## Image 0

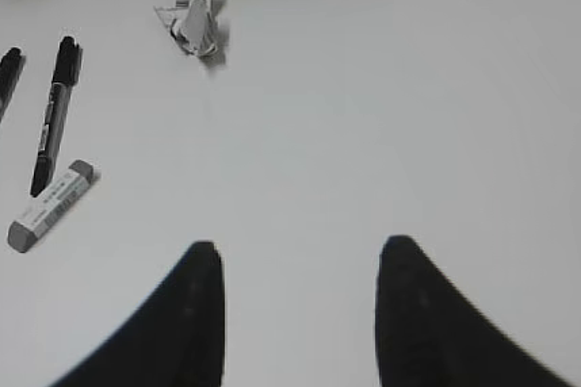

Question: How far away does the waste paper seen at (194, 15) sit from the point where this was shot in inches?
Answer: 17.7

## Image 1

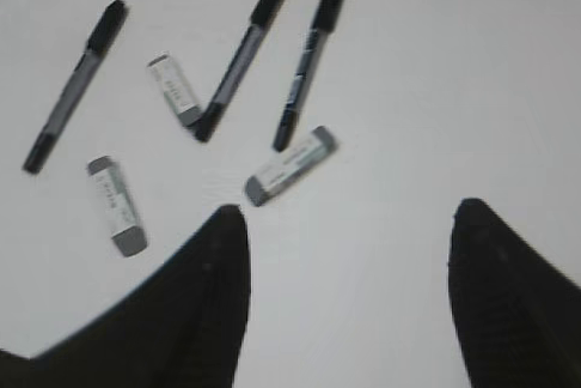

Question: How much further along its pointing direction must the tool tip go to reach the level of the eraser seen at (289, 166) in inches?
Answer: 8.0

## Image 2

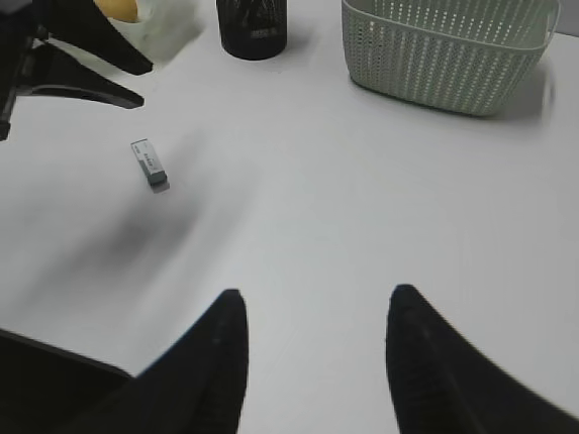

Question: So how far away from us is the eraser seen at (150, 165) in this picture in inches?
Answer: 16.7

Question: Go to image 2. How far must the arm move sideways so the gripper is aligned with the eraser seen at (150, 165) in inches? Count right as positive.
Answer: -5.5

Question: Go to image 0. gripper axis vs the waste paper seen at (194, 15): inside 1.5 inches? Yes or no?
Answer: no

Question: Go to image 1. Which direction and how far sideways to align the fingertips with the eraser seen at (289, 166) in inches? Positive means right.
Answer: -1.3

